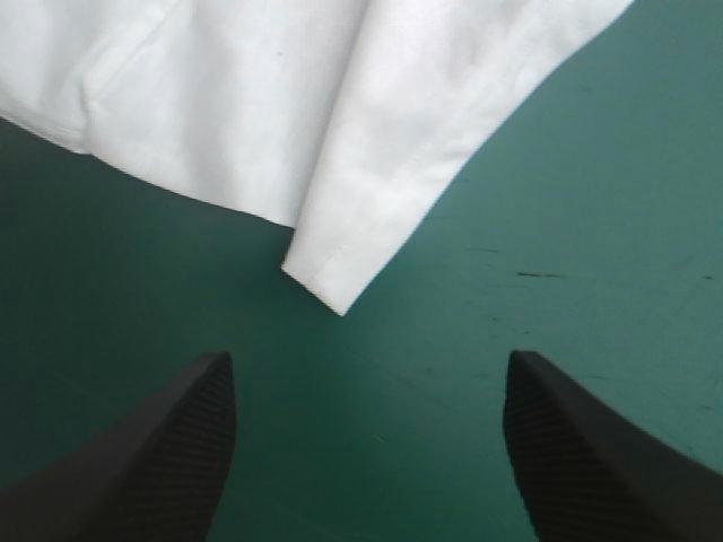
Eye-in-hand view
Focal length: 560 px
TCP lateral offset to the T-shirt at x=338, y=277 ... Left by 0.4 in.
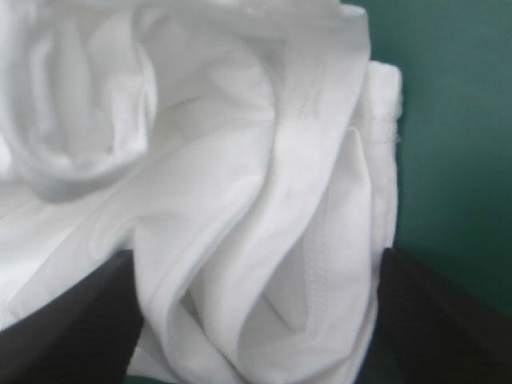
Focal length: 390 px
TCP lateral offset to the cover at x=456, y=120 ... Right by 2.2 in.
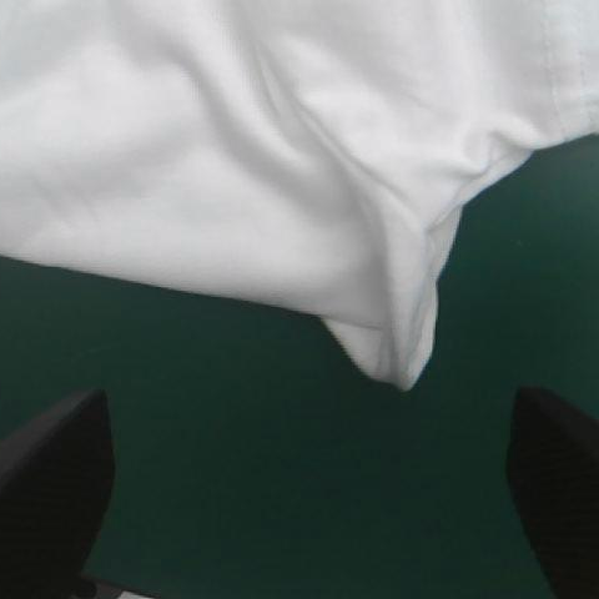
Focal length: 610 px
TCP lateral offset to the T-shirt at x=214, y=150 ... Left by 1.0 in.
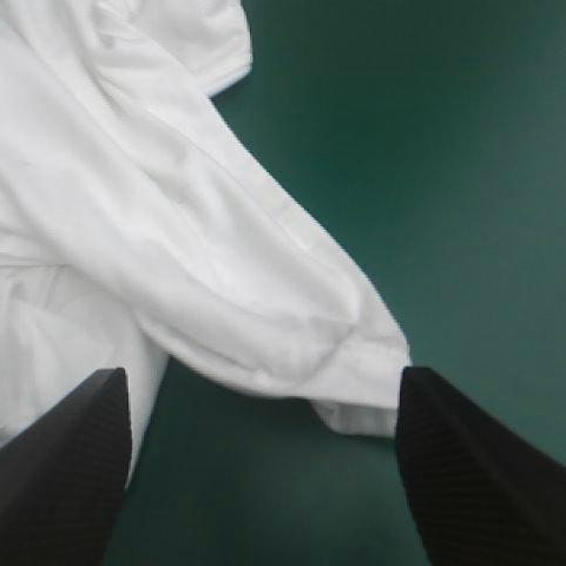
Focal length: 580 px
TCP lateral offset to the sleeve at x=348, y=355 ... Right by 1.3 in.
